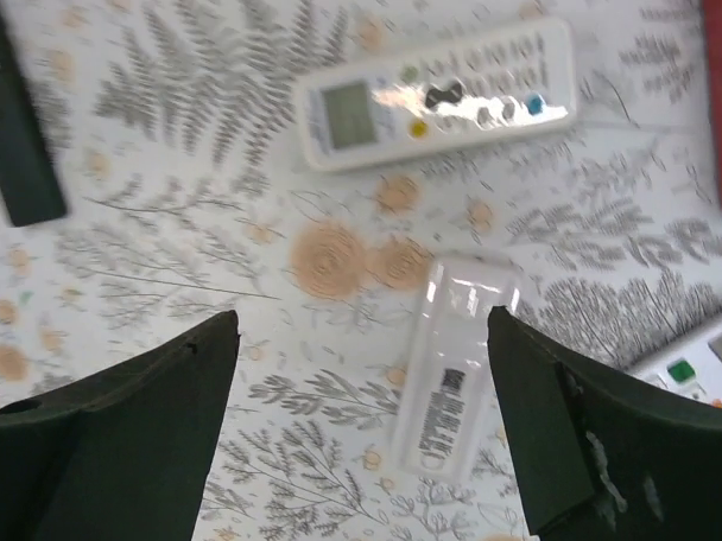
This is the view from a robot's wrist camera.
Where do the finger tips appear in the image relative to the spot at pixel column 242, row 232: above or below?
Below.

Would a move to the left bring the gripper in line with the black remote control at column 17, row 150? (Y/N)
Y.

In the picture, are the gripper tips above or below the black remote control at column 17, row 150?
Below.

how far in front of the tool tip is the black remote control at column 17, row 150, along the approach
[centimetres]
14.4 centimetres forward.

